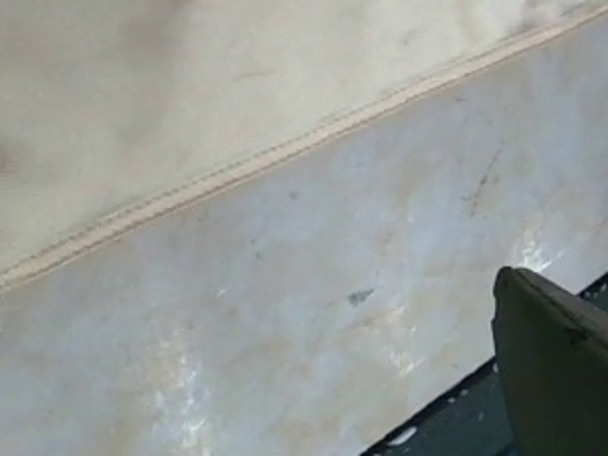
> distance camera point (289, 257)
Approximately 29.0 cm.
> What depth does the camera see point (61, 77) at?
Approximately 21.0 cm.
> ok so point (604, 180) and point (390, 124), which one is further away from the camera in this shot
Point (604, 180).
